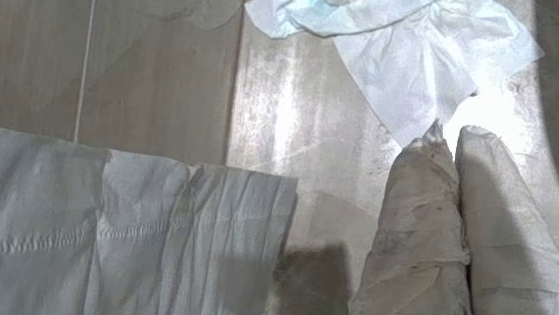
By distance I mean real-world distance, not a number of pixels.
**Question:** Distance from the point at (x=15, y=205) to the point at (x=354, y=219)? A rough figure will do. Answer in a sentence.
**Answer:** A straight line from the point at (x=354, y=219) to the point at (x=15, y=205) would be 485 mm long.

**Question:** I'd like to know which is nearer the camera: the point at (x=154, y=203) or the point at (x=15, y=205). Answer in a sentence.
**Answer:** Out of the point at (x=154, y=203) and the point at (x=15, y=205), closest to the camera is the point at (x=15, y=205).

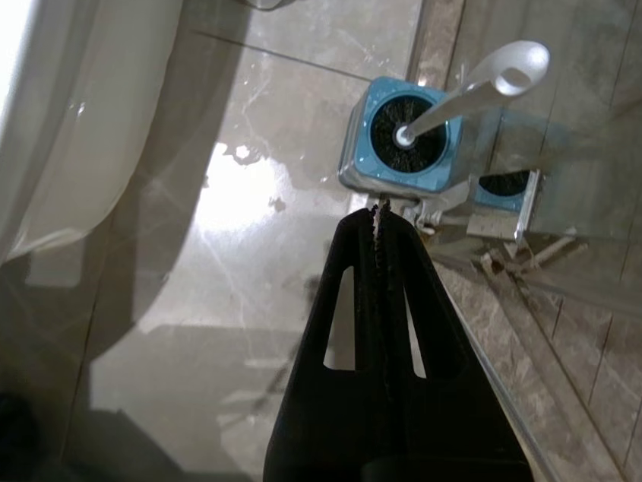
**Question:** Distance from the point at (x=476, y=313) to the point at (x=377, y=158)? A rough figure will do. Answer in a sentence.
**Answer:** A straight line from the point at (x=377, y=158) to the point at (x=476, y=313) would be 289 mm long.

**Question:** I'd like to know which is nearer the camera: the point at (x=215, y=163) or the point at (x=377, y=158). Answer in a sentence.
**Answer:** Out of the point at (x=215, y=163) and the point at (x=377, y=158), closest to the camera is the point at (x=377, y=158).

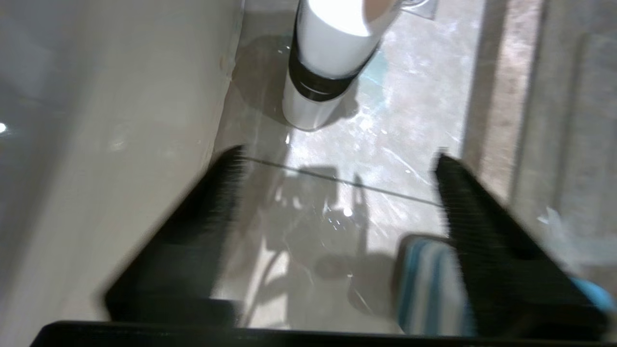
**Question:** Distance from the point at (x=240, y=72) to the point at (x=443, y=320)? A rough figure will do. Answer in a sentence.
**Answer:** A straight line from the point at (x=443, y=320) to the point at (x=240, y=72) would be 345 mm long.

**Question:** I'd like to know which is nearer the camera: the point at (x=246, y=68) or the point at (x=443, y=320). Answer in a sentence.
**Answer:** Out of the point at (x=246, y=68) and the point at (x=443, y=320), closest to the camera is the point at (x=443, y=320).

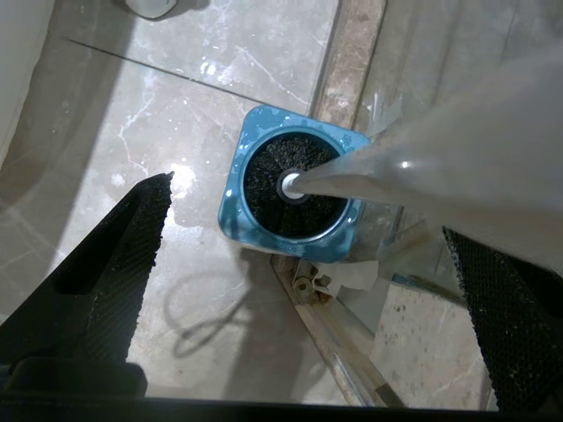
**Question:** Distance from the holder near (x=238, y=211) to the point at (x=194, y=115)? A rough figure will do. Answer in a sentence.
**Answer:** A straight line from the point at (x=194, y=115) to the holder near (x=238, y=211) would be 204 mm long.

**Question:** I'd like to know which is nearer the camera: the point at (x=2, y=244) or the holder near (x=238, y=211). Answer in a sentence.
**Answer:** Out of the point at (x=2, y=244) and the holder near (x=238, y=211), closest to the camera is the holder near (x=238, y=211).

